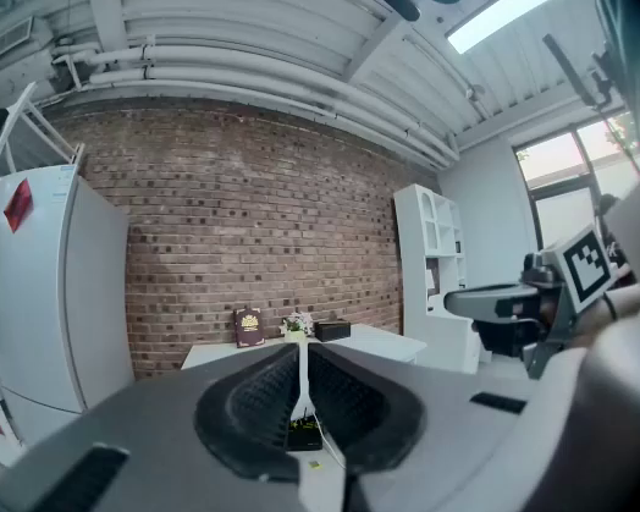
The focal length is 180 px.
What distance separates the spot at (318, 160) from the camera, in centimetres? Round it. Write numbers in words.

One hundred forty-five centimetres.

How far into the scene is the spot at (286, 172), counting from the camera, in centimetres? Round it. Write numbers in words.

One hundred thirty centimetres.

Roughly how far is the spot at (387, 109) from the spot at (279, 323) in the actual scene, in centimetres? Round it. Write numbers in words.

One hundred ninety-nine centimetres.

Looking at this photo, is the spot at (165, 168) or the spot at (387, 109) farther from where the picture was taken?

The spot at (387, 109).

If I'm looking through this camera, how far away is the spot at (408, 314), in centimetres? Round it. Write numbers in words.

One hundred sixty-one centimetres.

